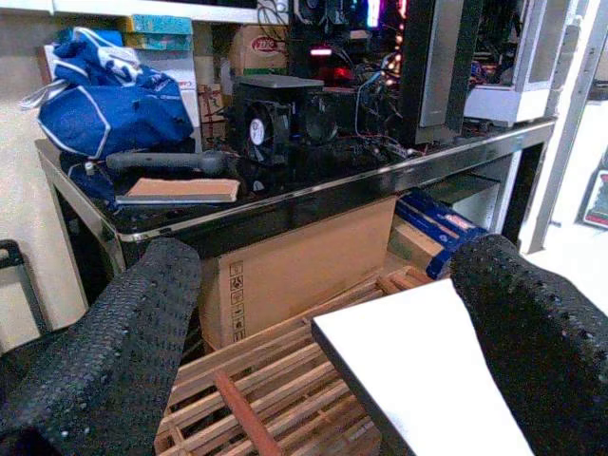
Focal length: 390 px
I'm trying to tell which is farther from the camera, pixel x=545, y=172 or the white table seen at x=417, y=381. Pixel x=545, y=172.
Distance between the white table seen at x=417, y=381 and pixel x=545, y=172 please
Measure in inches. Approximately 54.5in.
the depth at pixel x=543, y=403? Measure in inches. Approximately 2.7in.
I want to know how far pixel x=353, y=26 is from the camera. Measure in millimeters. Approximately 950mm.
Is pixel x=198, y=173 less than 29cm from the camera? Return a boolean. False
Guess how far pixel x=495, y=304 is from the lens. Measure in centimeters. Approximately 8.3cm.
